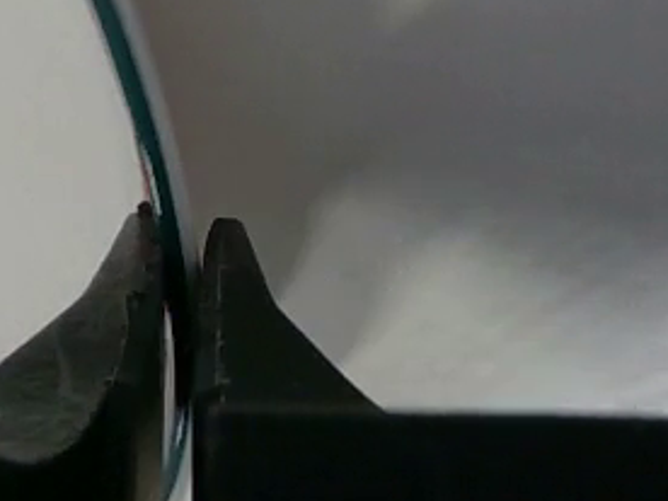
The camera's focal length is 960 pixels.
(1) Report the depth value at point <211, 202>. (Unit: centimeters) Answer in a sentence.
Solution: The depth at point <211, 202> is 15.5 cm.
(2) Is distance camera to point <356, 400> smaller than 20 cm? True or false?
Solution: true
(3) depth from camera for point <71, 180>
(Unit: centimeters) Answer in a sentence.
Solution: Along the camera's viewing axis, point <71, 180> is 18.0 cm out.
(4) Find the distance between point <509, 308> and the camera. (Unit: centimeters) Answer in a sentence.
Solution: Along the camera's viewing axis, point <509, 308> is 13.0 cm out.
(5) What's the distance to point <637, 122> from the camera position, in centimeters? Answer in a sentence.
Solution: From where the picture was taken, point <637, 122> is about 10.4 cm away.
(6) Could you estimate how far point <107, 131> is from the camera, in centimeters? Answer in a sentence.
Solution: Looking through the camera, point <107, 131> is about 16.5 cm away.
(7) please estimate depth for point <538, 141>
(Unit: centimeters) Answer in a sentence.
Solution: The photo places point <538, 141> at a depth of 11.3 cm.
